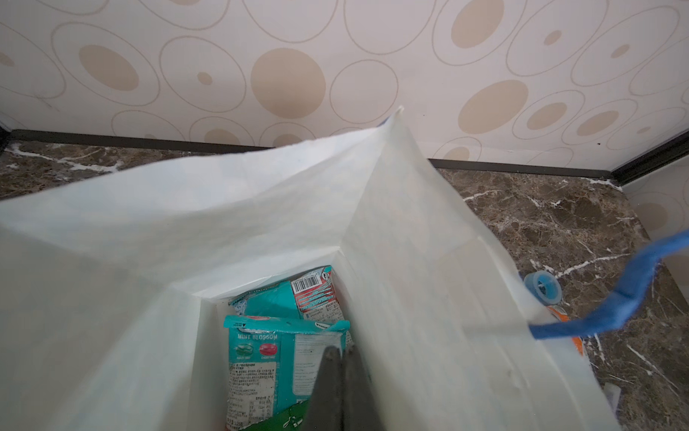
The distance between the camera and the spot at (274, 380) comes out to 0.251 meters.
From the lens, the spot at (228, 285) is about 0.239 meters away.
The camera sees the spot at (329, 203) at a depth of 0.155 meters.
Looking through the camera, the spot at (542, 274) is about 0.407 meters away.
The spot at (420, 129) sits 0.452 meters from the camera.
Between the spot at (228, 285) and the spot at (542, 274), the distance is 0.460 meters.
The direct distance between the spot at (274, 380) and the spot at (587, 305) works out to 0.502 meters.
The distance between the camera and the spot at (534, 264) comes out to 0.434 meters.
